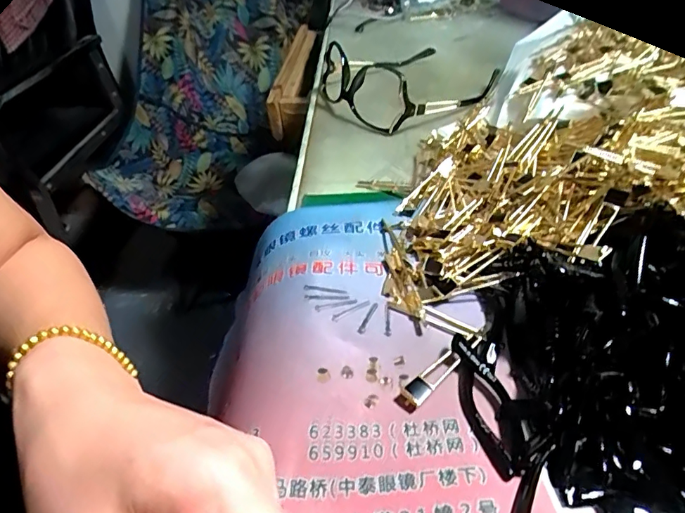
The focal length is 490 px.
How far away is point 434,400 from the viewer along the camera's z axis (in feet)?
0.788

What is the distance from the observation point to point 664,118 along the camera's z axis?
307 millimetres

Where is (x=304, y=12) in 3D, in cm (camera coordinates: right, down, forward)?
(-9.8, -62.7, 126.3)

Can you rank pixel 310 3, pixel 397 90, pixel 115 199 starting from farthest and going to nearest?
pixel 310 3
pixel 115 199
pixel 397 90

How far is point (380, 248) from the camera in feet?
1.061

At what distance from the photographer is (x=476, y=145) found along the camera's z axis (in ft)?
1.273

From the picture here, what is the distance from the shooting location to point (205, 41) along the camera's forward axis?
1.349 meters

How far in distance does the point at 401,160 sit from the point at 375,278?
155 mm

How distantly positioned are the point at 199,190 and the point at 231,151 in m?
0.166

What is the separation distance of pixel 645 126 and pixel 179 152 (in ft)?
3.809

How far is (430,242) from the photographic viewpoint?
315mm

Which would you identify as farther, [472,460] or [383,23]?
[383,23]

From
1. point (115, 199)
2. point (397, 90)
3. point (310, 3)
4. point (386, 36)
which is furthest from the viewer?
point (310, 3)

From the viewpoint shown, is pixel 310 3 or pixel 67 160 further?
pixel 67 160

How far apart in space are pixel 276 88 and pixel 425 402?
531mm

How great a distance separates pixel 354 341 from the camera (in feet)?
0.880

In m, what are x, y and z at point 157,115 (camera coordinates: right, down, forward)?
(-0.484, -0.369, 1.290)

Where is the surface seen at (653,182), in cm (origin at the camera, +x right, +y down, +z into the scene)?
(16.6, -3.9, 26.2)

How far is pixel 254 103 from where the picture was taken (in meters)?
1.376

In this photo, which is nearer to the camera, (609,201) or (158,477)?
(158,477)

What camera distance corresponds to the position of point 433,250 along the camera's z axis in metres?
0.313

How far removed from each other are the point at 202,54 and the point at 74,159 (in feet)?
1.607

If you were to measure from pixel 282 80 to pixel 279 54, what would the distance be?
0.716 metres
